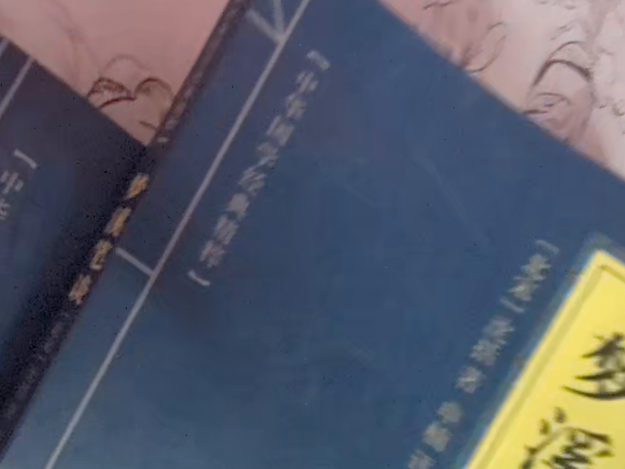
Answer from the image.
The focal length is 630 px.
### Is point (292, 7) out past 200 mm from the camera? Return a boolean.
false

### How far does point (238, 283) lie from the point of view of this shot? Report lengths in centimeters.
11.7 cm

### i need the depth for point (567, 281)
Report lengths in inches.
6.1 in

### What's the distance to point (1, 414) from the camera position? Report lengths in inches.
4.0 in

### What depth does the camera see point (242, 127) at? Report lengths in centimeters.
11.4 cm

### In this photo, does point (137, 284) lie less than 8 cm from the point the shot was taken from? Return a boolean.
false

